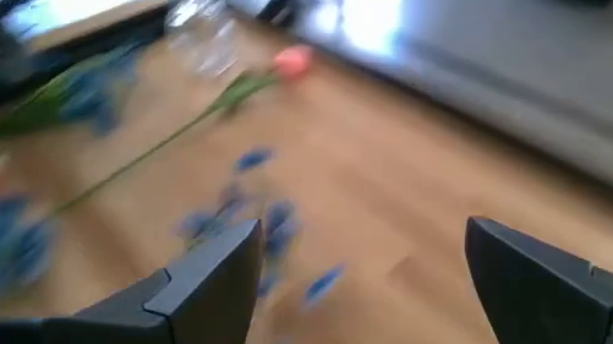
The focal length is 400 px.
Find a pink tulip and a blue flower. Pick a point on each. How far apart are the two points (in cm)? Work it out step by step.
Pink tulip: at (293, 59), depth ~ 50.5 cm
Blue flower: at (257, 157), depth ~ 42.0 cm
Offset in the image plane ~ 13.0 cm
Depth offset = 50.5 - 42.0 = 8.5 cm
Distance = sqrt(offset in the image plane**2 + depth offset**2) = sqrt(13.0**2 + 8.5**2) = 15.5 cm
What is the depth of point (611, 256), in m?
0.32
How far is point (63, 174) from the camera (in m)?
0.42
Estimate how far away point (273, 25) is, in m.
0.62
